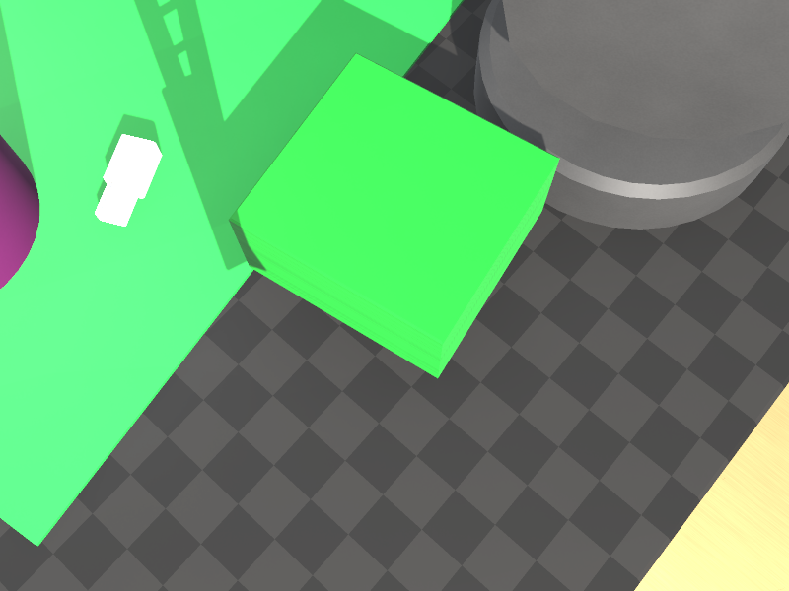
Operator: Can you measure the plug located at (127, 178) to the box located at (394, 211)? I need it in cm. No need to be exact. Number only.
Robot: 12
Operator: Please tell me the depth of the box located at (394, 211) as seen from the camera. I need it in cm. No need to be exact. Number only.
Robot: 31
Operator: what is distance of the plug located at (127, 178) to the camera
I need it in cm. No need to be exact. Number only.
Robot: 35
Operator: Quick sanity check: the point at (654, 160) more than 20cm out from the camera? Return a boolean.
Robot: true
